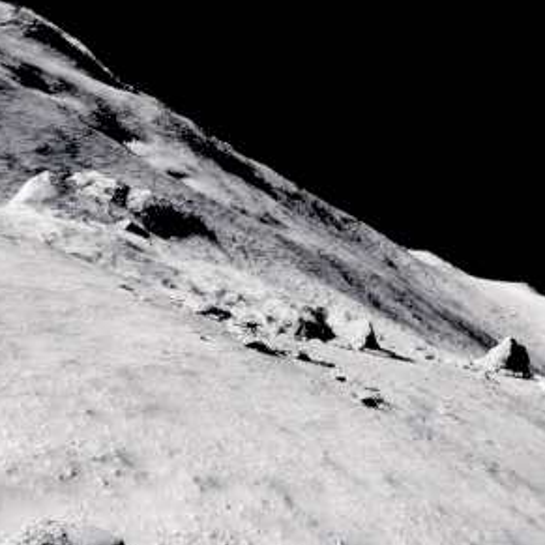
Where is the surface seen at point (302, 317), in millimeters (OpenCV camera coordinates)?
(1552, 2343, 34352)

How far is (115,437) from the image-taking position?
833 centimetres

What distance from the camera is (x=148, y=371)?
1238 cm

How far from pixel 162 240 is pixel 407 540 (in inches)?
1586

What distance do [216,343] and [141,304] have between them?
4.46 metres

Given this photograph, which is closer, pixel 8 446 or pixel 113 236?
pixel 8 446

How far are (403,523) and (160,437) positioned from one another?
3.61 metres

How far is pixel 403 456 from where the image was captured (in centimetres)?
1297

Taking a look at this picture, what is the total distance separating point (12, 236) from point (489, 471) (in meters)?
22.3

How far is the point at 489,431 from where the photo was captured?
20042 mm

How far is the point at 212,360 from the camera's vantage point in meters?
15.9

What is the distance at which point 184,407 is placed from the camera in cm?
1085

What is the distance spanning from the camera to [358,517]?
8.60 metres

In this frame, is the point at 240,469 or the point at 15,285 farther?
the point at 15,285

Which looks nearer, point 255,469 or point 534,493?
point 255,469

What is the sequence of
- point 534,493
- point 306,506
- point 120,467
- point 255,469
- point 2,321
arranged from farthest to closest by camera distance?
point 534,493 > point 2,321 > point 255,469 > point 306,506 > point 120,467

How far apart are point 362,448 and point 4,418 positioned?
23.6 ft

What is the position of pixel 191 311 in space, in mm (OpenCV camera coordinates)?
(-3590, 1598, 26286)

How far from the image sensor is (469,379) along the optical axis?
113 ft

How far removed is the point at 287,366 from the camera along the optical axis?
1925 cm

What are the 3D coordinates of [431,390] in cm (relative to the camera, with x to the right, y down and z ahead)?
(618, 450, 2498)

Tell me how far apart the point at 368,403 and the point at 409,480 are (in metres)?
5.90

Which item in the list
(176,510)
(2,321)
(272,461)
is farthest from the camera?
(2,321)
